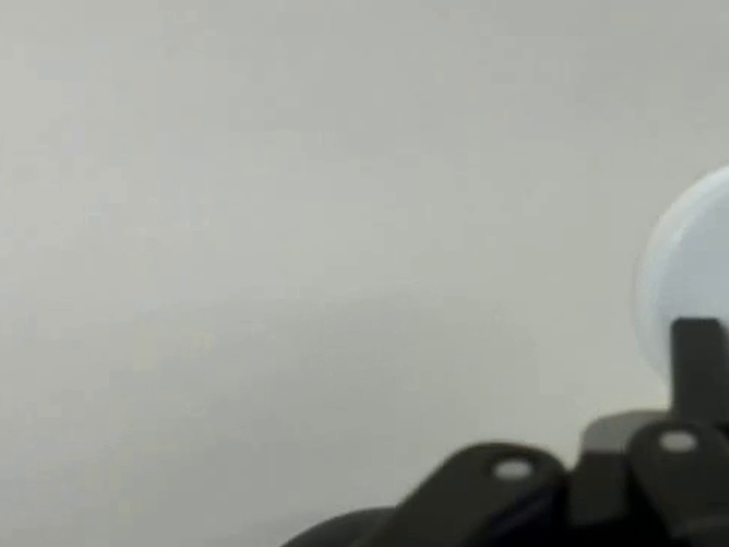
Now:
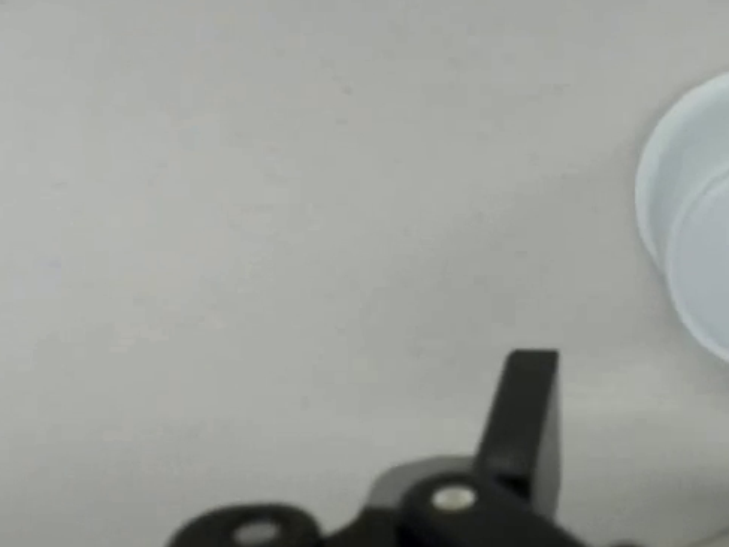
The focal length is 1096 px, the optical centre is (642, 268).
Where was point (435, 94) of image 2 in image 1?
[491, 107]
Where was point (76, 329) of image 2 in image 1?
[233, 298]
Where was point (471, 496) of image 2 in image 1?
on the gripper
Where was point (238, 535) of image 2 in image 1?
on the gripper
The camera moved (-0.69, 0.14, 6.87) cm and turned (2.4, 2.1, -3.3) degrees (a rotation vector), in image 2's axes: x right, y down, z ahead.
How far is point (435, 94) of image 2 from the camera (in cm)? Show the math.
Match in image 1: (491, 107)
Lens distortion: small
With the camera's turn undone = (491, 107) rotated by (-2.4, -2.1, 3.3) degrees = (459, 143)
Shift in y = 143 - 94 = 49 px
Pixels from centre = 143 - 268 = -125 px
Depth = (focal length * move down - pixels from centre * move ahead) / shift = (1096 * 0.14 - (-125) * 6.87) / 49 = (153.44 - (-858.75)) / 49 = 1012.19 / 49 = 20.7 cm
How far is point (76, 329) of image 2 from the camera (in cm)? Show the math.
Match in image 1: (233, 298)
Lens distortion: small
With the camera's turn undone = (233, 298) rotated by (-2.4, -2.1, 3.3) degrees = (183, 320)
Shift in x = 183 - 76 = 107 px
Pixels from centre = 183 - 642 = -459 px
Depth = (focal length * move right - pixels from centre * move ahead) / shift = (1096 * (-0.69) - (-459) * 6.87) / 107 = (-756.24 - (-3153.33)) / 107 = 2397.09 / 107 = 22.4 cm
